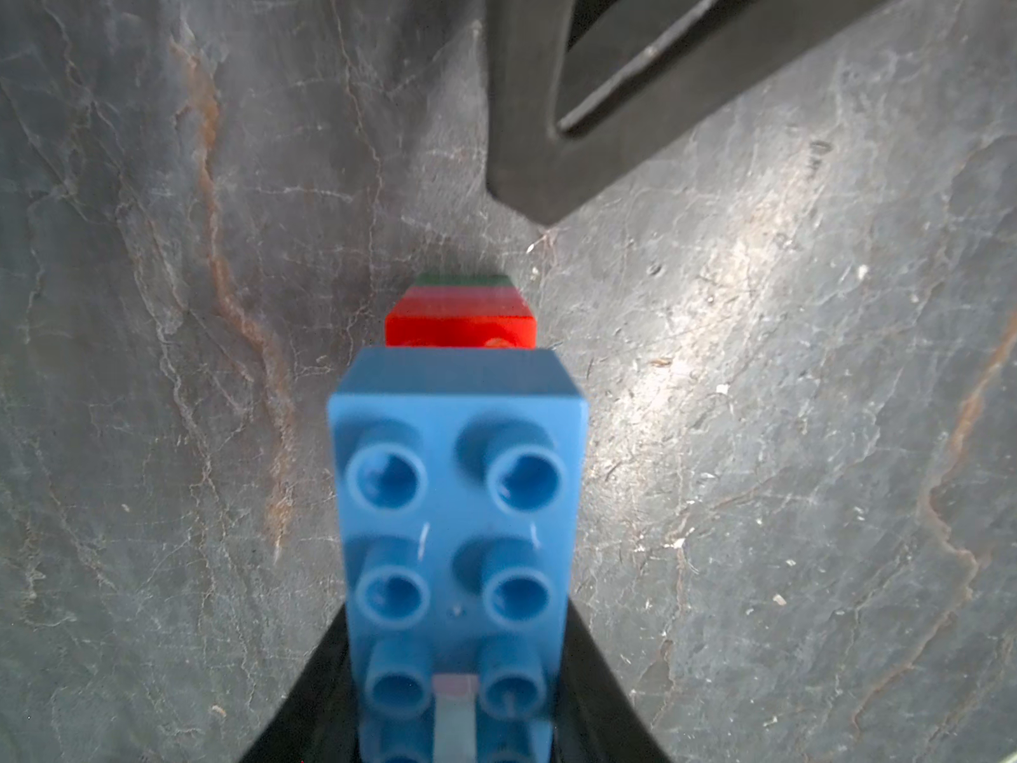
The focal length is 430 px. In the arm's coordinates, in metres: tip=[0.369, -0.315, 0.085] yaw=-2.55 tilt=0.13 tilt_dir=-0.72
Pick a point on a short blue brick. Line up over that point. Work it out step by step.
Short blue brick: pixel (456, 427)
Where the gripper would land: (452, 613)
Error right in the image ≈ 0.002 m
Error up in the image ≈ 0.054 m
Image right, in the arm's axes = (cos(yaw), sin(yaw)) = (cos(-2.55), sin(-2.55)) = (-0.830, -0.558)
Image up, in the arm's axes = (-sin(yaw), cos(yaw)) = (0.558, -0.830)
Move = error right × image right + error up × image up = 0.002 × (-0.830, -0.558) + 0.054 × (0.558, -0.830) = (0.028, -0.046) m
Target = tip + move = (0.369, -0.315) + (0.028, -0.046) = (0.397, -0.361) m
Distance to move = √(0.028² + (-0.046)²) = 0.054 m
Lined up before moving (within 0.02 m)? 0.054 ≥ 0.02, so no
